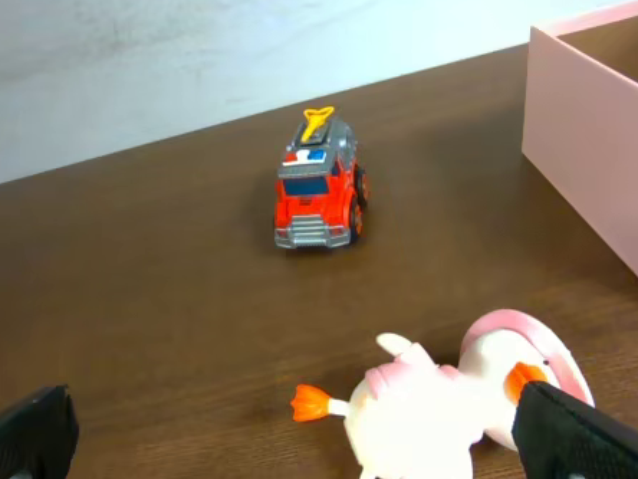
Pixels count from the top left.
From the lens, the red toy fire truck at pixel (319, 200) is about 32.7 centimeters away.
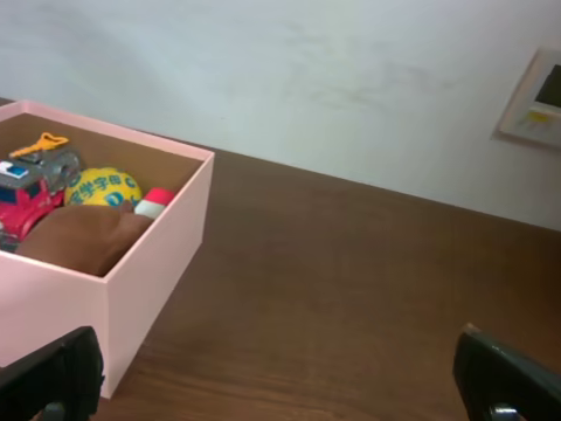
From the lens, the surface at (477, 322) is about 39.6 centimeters away.
